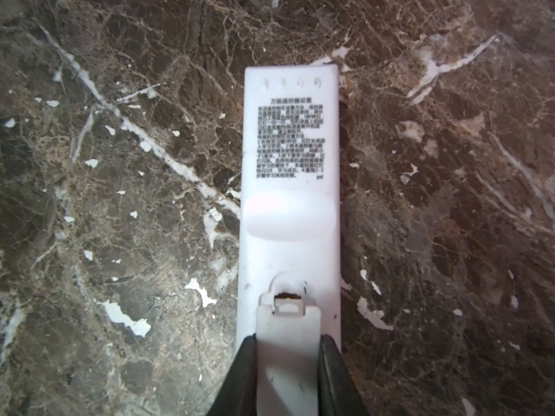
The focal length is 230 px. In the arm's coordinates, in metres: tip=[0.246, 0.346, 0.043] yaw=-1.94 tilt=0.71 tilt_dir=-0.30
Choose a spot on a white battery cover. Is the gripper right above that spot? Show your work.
White battery cover: pixel (288, 363)
Where the gripper would land: (282, 349)
Offset right in the picture ≈ 0.003 m
Offset up in the picture ≈ -0.004 m
Picture right, in the arm's axes = (cos(yaw), sin(yaw)) = (cos(-1.94), sin(-1.94)) = (-0.361, -0.933)
Picture up, in the arm's axes = (-sin(yaw), cos(yaw)) = (0.933, -0.361)
Move = offset right * picture right + offset up * picture up = 0.003 * (-0.361, -0.933) + (-0.004) * (0.933, -0.361) = (-0.005, -0.001) m
New position = tip + move = (0.246, 0.346) + (-0.005, -0.001) = (0.241, 0.345) m
Distance to move = sqrt((-0.005)^2 + (-0.001)^2) = 0.005 m
Lined up (within 0.02 m)? 0.005 < 0.02, so yes
